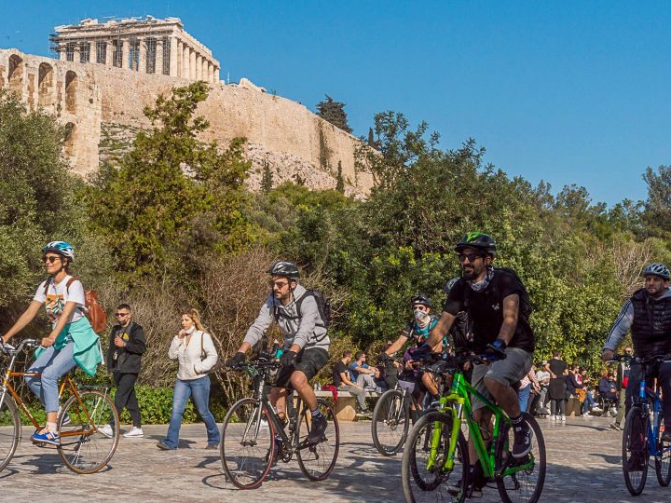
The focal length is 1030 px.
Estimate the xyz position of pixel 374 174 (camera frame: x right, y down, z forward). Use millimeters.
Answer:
(1423, -2837, 38155)

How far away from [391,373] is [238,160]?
18633mm

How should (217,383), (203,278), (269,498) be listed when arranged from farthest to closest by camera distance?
(203,278) → (217,383) → (269,498)

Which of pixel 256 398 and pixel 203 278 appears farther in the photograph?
pixel 203 278

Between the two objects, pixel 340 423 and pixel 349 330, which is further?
pixel 349 330

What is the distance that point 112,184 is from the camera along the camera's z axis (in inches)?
1451

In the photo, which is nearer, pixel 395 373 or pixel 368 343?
pixel 395 373

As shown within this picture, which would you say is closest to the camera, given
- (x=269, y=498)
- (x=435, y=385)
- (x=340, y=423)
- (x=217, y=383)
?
(x=269, y=498)

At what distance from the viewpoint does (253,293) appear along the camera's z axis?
29381 millimetres

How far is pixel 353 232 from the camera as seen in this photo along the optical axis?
36.0 metres

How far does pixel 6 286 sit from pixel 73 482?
16386mm

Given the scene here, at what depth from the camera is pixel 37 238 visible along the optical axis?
2554 cm

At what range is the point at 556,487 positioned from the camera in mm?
9009

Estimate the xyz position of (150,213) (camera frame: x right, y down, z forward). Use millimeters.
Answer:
(-6316, -1290, 35018)

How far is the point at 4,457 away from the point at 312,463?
254 centimetres

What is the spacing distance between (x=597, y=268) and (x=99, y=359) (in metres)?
43.0

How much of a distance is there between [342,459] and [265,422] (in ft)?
10.2

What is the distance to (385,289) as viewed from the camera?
3438 centimetres

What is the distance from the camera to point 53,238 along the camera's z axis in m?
27.4

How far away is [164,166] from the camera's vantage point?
35938mm

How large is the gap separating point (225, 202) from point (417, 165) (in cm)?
696

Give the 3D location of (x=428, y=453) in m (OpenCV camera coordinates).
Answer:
(0.59, 1.28, 6.57)

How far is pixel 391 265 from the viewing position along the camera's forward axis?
112ft
